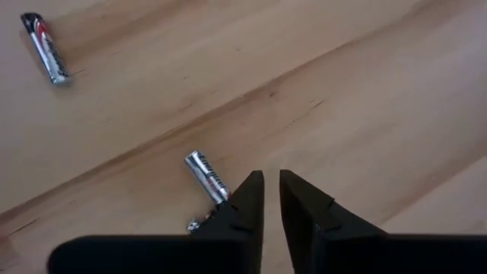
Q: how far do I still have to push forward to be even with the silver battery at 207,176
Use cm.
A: 4.3 cm
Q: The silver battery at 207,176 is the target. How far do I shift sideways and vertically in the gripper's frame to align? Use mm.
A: 34 mm left, 21 mm down
